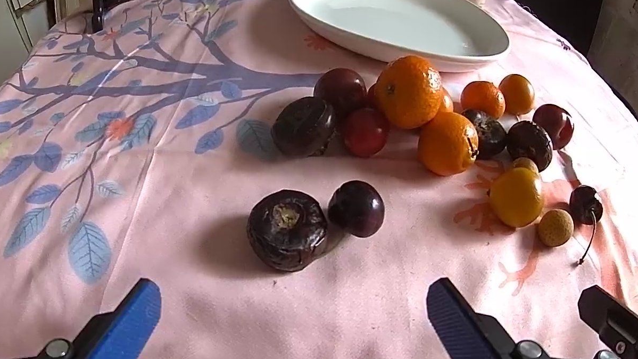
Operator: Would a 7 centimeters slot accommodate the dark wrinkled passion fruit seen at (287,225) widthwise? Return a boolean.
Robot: true
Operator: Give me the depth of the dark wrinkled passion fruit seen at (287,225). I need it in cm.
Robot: 15.6 centimeters
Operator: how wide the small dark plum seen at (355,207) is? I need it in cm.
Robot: 2.8 centimeters
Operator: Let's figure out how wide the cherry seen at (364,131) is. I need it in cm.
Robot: 3.1 centimeters
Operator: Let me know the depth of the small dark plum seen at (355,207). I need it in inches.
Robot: 6.1 inches
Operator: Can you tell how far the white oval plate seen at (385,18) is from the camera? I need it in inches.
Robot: 13.7 inches
